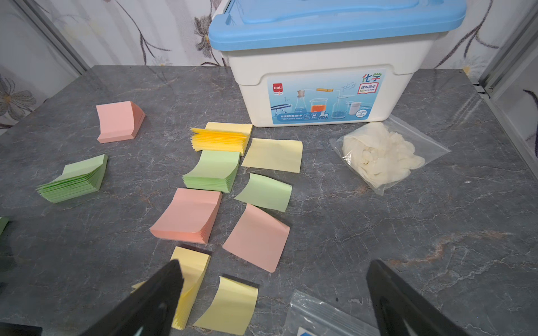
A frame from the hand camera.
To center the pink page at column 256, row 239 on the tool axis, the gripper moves 26 mm to the left and 125 mm down.
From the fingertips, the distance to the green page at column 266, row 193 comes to 217 mm.
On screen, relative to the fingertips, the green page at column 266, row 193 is higher.
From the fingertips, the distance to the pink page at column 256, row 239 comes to 185 mm.
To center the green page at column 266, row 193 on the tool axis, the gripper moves 14 mm to the left and 92 mm down.
